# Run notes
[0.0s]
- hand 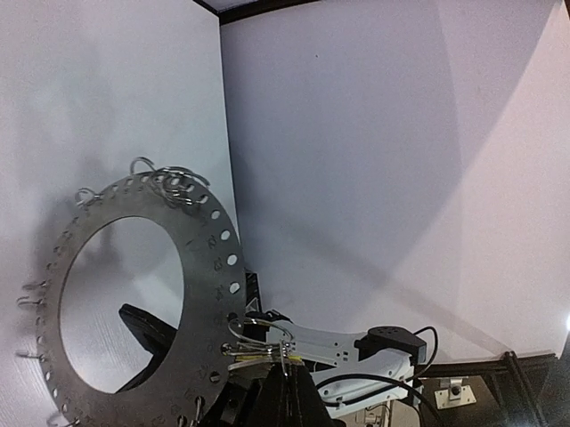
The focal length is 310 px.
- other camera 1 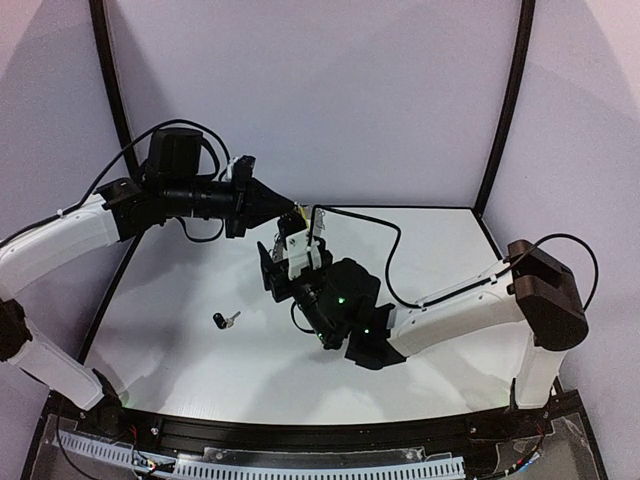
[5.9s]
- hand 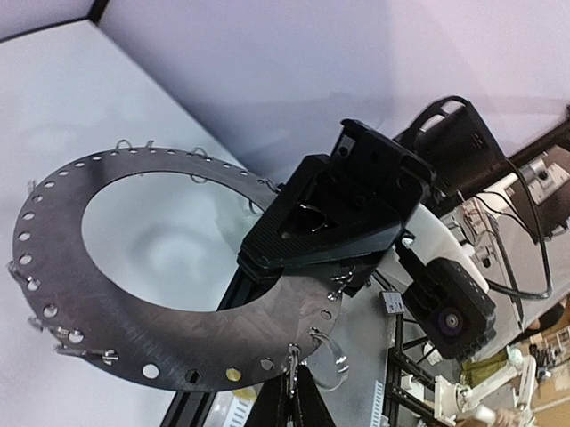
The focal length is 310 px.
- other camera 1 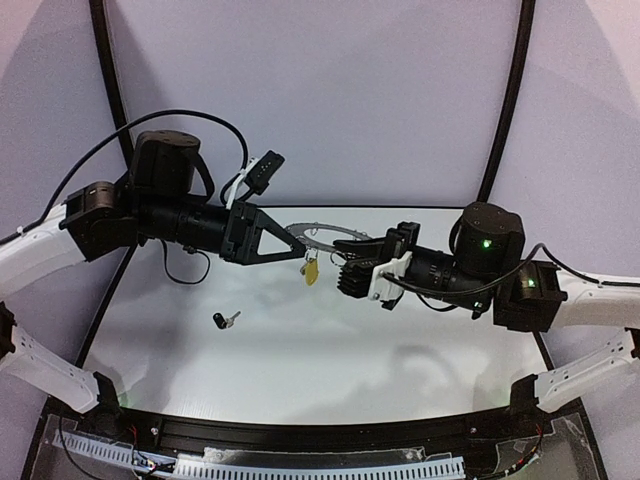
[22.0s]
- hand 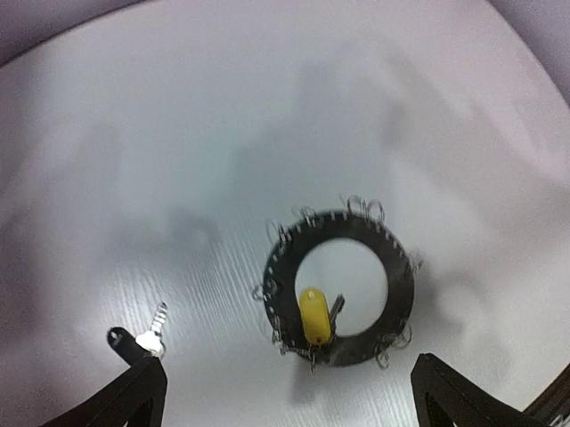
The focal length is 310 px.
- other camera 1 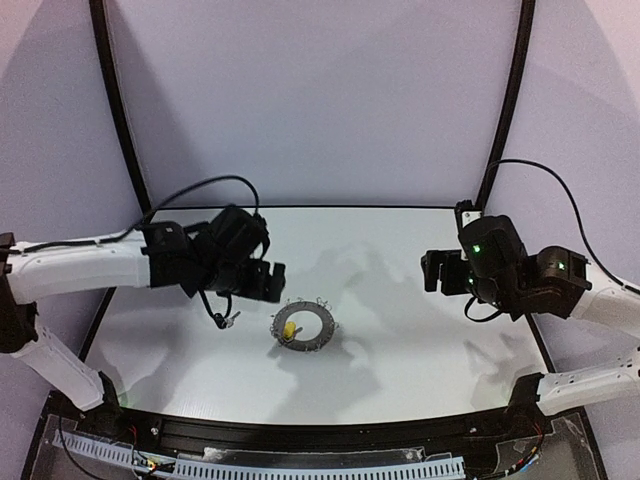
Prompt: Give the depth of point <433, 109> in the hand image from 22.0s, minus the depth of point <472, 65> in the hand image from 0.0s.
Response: -21.6 cm

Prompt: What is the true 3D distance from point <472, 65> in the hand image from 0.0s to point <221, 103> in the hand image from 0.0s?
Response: ~61.4 cm

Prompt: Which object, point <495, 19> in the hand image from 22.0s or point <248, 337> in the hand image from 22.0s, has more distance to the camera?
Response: point <495, 19> in the hand image from 22.0s

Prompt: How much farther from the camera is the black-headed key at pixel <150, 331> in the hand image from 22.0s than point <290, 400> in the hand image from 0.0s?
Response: 17.4 cm

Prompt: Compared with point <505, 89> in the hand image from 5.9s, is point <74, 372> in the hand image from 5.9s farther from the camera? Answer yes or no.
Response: no

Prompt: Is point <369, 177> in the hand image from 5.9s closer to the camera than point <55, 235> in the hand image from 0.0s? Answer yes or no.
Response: yes

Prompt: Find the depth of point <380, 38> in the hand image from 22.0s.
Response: ~37.3 cm

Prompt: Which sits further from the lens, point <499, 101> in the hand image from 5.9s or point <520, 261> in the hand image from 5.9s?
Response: point <520, 261> in the hand image from 5.9s

